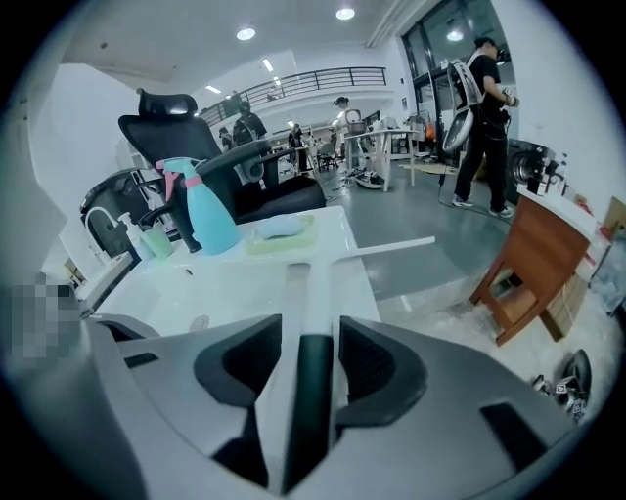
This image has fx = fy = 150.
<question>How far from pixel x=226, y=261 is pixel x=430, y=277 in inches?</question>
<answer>approximately 35.7 inches</answer>
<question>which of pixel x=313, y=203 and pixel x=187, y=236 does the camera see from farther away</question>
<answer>pixel x=313, y=203</answer>
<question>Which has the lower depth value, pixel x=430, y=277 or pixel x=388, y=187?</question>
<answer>pixel x=430, y=277</answer>
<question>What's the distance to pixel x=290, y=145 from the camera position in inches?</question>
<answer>approximately 136.3 inches</answer>
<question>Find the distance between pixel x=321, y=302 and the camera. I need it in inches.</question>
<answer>approximately 5.3 inches</answer>
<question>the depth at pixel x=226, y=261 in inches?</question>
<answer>approximately 9.4 inches</answer>
